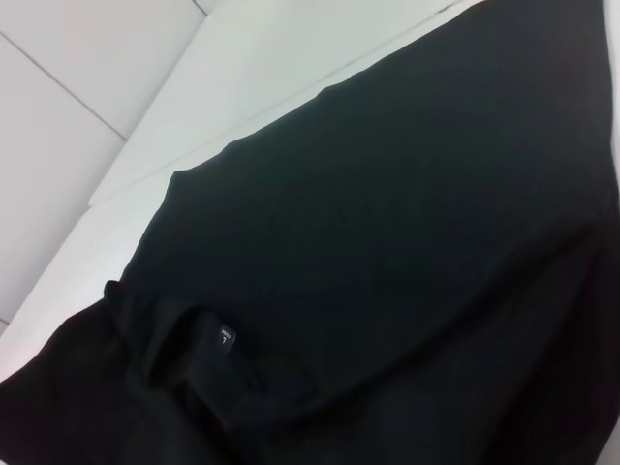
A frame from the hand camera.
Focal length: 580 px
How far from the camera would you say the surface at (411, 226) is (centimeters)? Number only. 38.4
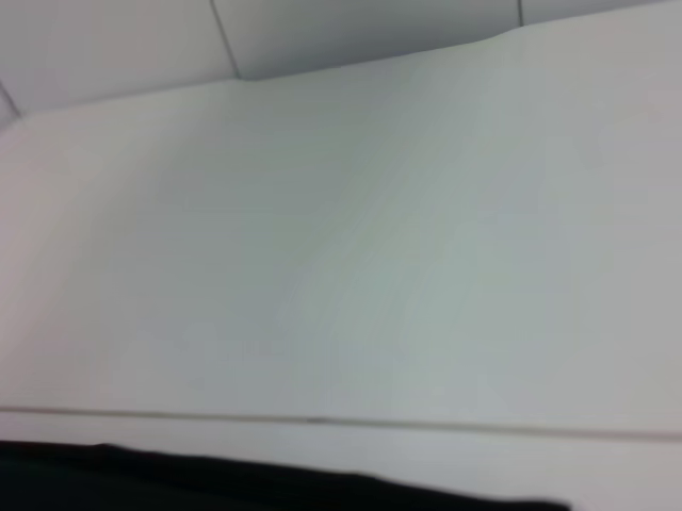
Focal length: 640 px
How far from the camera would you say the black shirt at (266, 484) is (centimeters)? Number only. 34.8
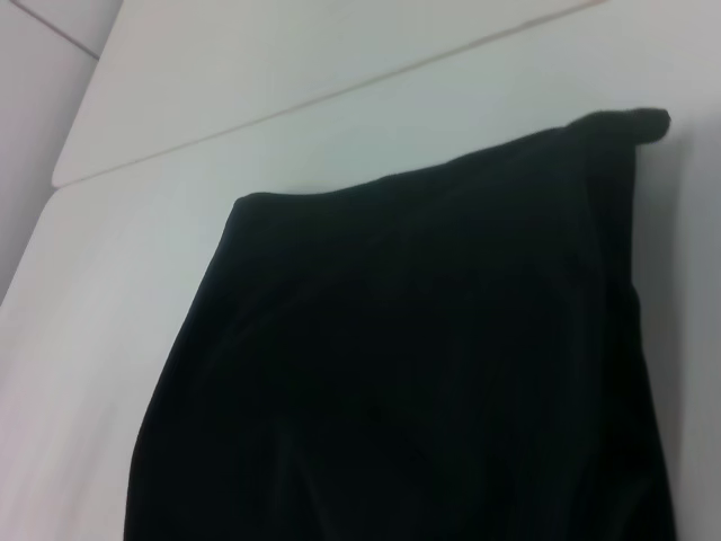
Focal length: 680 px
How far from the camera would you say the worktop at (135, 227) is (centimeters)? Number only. 57.3
